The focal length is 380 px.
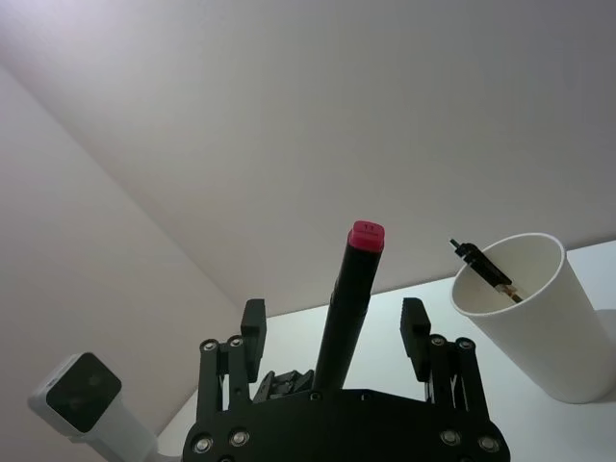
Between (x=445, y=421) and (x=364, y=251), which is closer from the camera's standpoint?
(x=445, y=421)

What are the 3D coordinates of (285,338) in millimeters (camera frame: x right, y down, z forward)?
(-52, 225, 791)

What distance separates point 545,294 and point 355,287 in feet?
0.542

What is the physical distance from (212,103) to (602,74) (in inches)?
19.13

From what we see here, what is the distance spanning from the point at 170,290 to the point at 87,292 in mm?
186

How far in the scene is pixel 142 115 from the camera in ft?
2.322

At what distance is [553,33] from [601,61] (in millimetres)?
44

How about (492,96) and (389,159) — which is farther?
(389,159)

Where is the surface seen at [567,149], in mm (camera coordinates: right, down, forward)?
(251, -79, 365)

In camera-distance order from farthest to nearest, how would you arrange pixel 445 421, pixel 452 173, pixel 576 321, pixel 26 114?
pixel 26 114
pixel 452 173
pixel 576 321
pixel 445 421

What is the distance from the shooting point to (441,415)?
10.9 centimetres

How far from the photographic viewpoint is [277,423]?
0.359 ft

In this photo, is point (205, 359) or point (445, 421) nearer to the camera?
point (445, 421)

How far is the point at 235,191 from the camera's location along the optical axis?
70.2 centimetres

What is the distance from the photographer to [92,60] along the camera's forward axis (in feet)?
2.233

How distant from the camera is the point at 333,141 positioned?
0.510 meters

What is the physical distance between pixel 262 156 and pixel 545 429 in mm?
489

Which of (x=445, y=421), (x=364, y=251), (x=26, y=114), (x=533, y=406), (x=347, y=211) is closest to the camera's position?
(x=445, y=421)

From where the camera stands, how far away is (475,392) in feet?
0.433

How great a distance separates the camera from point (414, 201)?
50.1 centimetres

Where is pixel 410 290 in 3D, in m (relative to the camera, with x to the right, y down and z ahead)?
(0.158, 0.093, 0.593)

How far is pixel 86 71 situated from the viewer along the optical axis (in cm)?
71.4

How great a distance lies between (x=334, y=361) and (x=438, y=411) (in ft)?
0.198
